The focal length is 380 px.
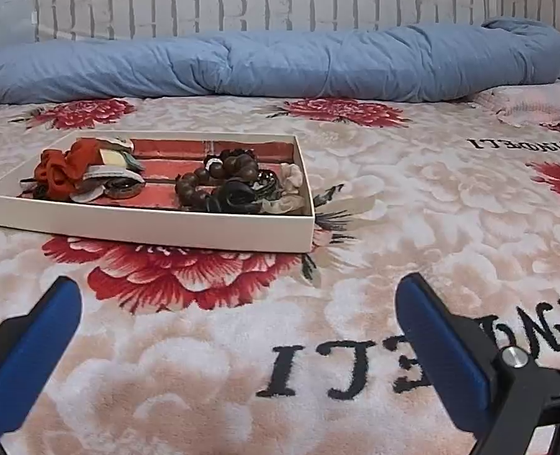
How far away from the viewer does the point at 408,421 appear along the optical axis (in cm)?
17.8

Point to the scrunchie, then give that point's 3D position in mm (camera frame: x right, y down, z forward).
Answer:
(65, 167), at (-214, -55, 337)

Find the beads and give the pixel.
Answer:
(220,176)

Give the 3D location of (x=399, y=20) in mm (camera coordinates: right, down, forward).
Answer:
(459, -730, 1199)

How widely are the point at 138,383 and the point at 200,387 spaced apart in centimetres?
3.6

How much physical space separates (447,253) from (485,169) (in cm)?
25.9

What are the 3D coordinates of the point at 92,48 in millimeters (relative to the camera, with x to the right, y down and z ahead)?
(-506, -475, 863)

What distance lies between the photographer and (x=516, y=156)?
1.802 feet

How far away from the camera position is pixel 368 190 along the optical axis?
1.418ft

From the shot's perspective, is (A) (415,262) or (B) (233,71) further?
(B) (233,71)

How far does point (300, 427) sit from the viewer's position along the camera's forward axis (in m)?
0.18

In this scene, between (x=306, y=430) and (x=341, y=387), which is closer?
(x=306, y=430)

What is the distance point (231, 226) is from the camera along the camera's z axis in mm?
309

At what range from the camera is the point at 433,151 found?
1.811 feet

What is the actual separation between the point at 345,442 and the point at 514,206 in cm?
34.9

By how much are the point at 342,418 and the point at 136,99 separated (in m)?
0.88

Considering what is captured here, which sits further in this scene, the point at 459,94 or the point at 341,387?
the point at 459,94

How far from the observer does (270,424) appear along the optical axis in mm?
178

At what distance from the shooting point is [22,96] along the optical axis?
0.82 m
